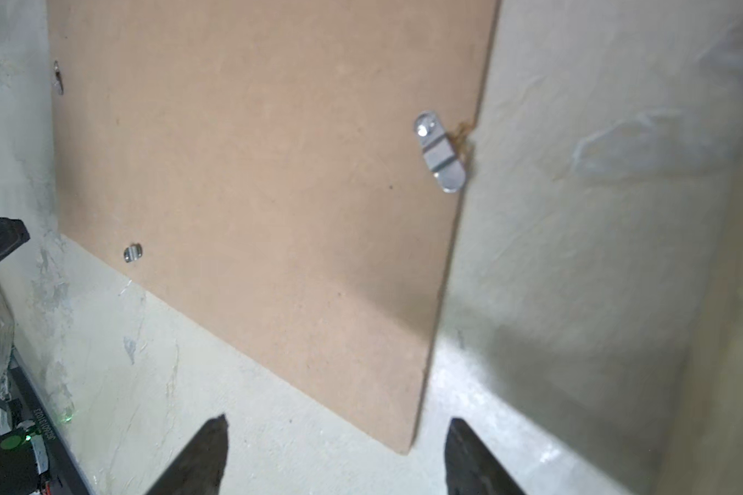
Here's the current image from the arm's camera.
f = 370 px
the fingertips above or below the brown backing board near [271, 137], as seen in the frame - below
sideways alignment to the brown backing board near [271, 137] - 0.9 inches left
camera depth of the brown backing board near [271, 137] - 5.7 inches
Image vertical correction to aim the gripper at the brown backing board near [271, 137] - up
